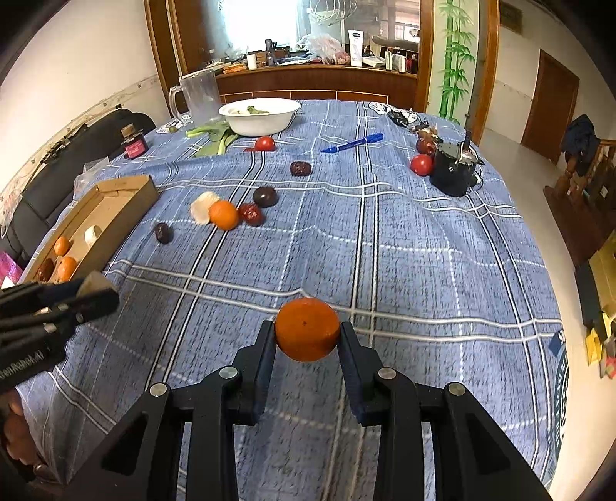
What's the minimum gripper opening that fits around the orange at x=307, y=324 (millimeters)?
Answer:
31 mm
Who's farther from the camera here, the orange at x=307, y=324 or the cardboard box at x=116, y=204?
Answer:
The cardboard box
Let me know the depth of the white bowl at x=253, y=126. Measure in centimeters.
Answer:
35.1 cm
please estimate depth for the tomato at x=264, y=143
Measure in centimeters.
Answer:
32.5 cm
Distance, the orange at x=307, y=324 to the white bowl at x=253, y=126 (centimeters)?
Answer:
37.2 cm
